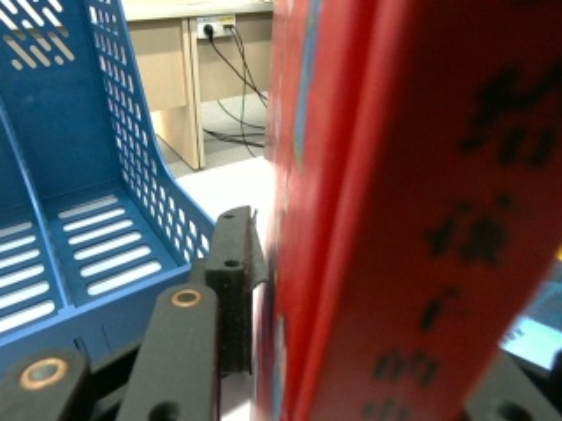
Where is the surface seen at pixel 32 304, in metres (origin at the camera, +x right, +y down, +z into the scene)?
(-0.181, 0.069, 0.265)

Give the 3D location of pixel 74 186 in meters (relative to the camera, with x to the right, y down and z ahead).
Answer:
(-0.211, -0.024, 0.375)

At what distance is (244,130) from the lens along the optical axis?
2196mm

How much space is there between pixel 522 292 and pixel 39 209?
24.4cm

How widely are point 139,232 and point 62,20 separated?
0.189 m

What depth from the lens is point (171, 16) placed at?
4.614 feet

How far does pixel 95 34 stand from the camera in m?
0.301

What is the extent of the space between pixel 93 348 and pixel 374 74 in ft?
0.568

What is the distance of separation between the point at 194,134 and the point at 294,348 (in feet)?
5.875

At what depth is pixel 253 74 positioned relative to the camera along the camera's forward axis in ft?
5.691

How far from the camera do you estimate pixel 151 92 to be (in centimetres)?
153.3

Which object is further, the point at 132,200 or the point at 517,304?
the point at 132,200

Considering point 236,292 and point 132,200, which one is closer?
point 236,292

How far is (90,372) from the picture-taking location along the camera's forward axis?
58 mm

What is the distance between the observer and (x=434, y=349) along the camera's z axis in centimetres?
4.5

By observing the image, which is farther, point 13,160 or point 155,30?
point 155,30

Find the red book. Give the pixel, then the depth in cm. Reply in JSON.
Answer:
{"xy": [411, 220], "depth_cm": 3.6}

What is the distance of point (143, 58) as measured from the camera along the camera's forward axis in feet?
4.738
